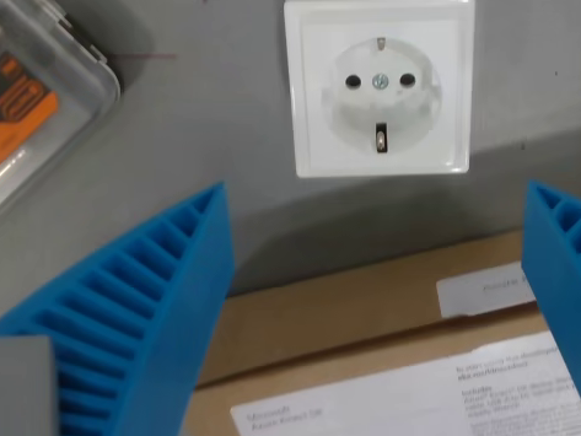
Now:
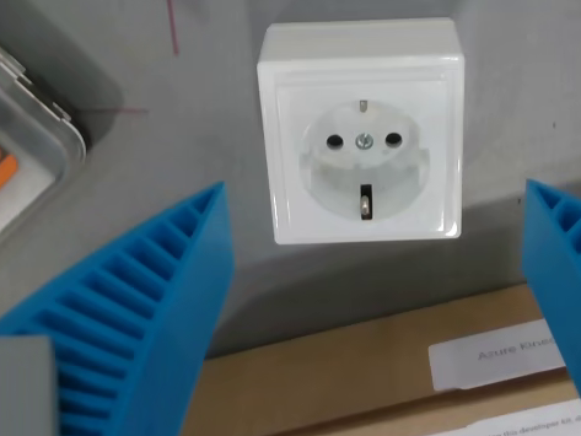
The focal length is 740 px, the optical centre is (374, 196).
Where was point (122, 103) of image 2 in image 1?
[153, 49]
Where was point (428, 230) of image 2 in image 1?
[438, 164]
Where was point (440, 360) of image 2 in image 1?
[447, 292]
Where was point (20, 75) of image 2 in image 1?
[61, 18]
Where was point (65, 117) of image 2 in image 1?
[102, 59]
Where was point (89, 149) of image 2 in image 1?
[122, 91]
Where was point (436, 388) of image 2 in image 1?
[444, 315]
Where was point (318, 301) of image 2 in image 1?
[333, 243]
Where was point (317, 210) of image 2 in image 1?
[336, 144]
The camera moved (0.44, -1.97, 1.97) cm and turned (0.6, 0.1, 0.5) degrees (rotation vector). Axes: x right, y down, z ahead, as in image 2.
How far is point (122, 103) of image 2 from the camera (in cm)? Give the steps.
In image 1: (153, 49)
Lens distortion: small
Without the rotation = (153, 49) rotated by (-0.6, -0.1, -0.5) degrees = (151, 59)
Shift in y = 59 − 103 = -44 px
Pixels from centre = 59 − 196 = -137 px
Depth = (focal length × move down − pixels from centre × move ahead) / shift = (740 × (-1.97) − (-137) × 1.97) / (-44) = (-1457.8 − (-269.89)) / (-44) = -1187.91 / (-44) = 27.0 cm
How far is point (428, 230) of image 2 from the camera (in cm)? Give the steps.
In image 1: (438, 164)
Lens distortion: small
Without the rotation = (438, 164) rotated by (-0.6, -0.1, -0.5) degrees = (436, 171)
Shift in y = 171 − 230 = -59 px
Pixels from centre = 171 − 196 = -25 px
Depth = (focal length × move down − pixels from centre × move ahead) / shift = (740 × (-1.97) − (-25) × 1.97) / (-59) = (-1457.8 − (-49.25)) / (-59) = -1408.55 / (-59) = 23.9 cm
